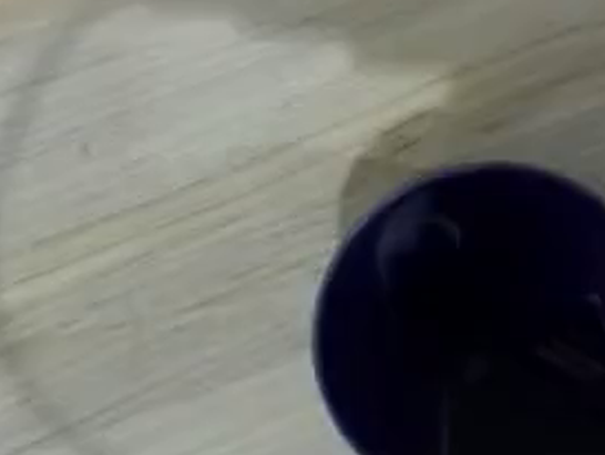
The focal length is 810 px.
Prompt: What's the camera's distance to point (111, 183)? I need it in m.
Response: 0.276 m

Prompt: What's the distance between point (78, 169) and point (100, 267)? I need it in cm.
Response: 3.2 cm

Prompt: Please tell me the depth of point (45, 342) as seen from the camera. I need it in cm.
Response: 28.4 cm

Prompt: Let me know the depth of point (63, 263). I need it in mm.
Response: 280 mm

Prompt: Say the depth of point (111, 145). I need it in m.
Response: 0.274 m

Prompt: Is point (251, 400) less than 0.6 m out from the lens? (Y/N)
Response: Y

